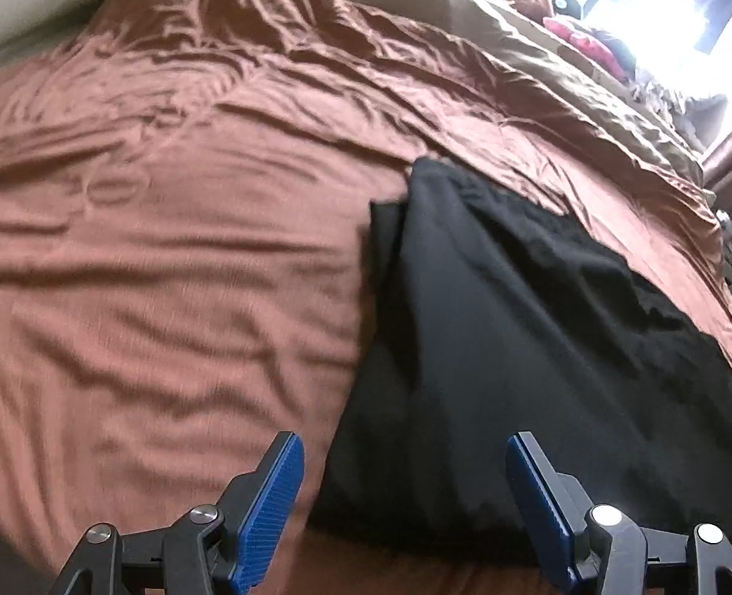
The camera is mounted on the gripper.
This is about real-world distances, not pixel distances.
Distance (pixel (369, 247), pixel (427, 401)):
15.1 cm
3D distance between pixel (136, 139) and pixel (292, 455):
32.9 cm
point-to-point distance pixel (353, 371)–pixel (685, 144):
206.7 cm
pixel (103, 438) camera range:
14.7 cm
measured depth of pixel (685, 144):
130.0 cm
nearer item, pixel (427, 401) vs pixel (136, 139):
Pixel (427, 401)
